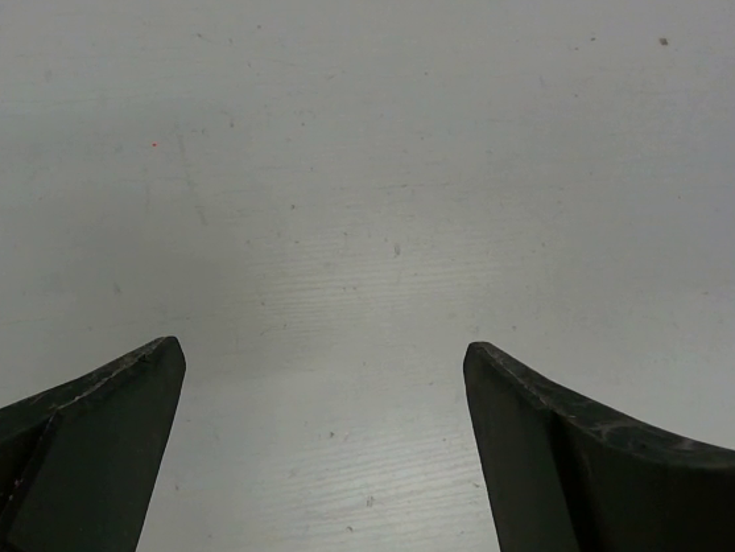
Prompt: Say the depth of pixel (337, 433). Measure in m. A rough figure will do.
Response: 0.30 m.

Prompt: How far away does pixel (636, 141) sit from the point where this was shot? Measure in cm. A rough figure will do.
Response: 37 cm.

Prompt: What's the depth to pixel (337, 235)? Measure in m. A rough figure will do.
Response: 0.32 m.

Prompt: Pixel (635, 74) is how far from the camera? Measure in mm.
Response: 377 mm.

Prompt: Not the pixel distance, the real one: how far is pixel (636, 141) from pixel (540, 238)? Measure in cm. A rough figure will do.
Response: 10 cm.

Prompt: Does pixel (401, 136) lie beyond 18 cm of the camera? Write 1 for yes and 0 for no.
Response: 1

